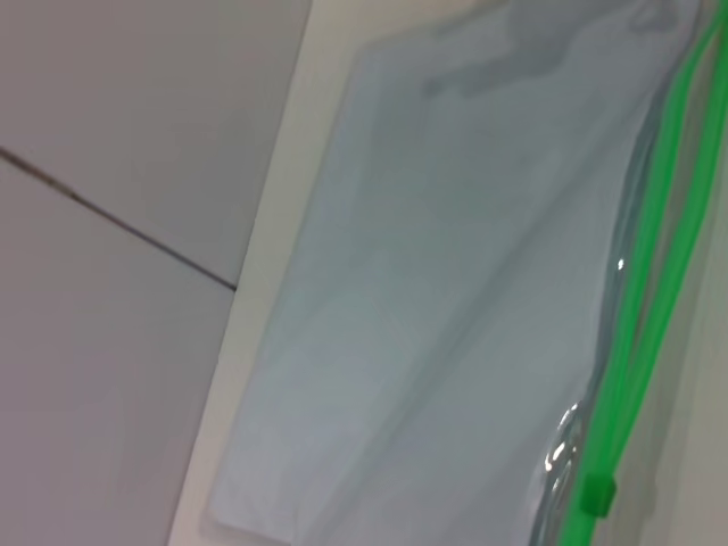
[request] Is point (634, 263) further away from the camera than point (208, 347)?
[reply] No.
[request] Is point (404, 485) further away from the camera than point (91, 217)?
[reply] No.
[request] Is point (602, 248) further away from the camera than point (593, 21)?
[reply] No.
[request] How far away does point (89, 296) sit from the point where this was shot, in m? Just the number.
[reply] 0.379
[request] Please give distance of point (208, 347) from point (593, 21). In m, please. Just the number.
[reply] 0.291
[request] Tell me how far it is between point (602, 248) and point (404, 485). In m, please. Just the number.
[reply] 0.135
